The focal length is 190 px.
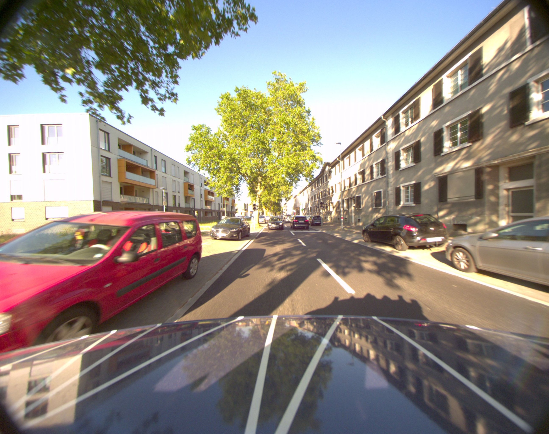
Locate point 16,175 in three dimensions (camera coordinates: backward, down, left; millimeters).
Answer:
(-20908, -4765, 28084)

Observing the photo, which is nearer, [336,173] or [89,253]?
[89,253]

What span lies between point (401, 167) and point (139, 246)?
17.2 m

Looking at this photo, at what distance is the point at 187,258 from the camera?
449cm

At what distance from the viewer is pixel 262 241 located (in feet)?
42.3

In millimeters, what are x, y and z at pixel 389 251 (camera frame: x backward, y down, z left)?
(-8498, 1417, -5018)

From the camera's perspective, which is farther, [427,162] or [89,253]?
[427,162]

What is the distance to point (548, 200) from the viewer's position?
22.3 feet

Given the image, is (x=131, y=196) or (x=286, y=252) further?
(x=131, y=196)

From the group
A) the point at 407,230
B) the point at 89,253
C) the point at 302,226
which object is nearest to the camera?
the point at 89,253

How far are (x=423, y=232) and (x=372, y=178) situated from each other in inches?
542

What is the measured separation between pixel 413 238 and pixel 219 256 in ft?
25.0

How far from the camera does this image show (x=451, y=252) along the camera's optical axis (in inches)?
203

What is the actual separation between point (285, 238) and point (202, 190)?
44.6 meters

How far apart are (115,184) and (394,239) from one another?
29.7 metres

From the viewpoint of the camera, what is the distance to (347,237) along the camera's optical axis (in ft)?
45.5

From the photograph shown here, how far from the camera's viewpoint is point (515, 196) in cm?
825

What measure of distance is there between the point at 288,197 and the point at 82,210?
188 feet

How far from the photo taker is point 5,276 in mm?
2116

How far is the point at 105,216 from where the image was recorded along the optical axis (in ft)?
73.7

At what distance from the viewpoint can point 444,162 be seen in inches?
436

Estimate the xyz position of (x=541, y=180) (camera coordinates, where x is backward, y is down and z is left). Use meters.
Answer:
(-6.98, -1.39, -9.64)

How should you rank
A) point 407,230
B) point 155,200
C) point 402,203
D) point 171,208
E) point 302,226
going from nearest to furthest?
point 407,230 < point 402,203 < point 302,226 < point 155,200 < point 171,208
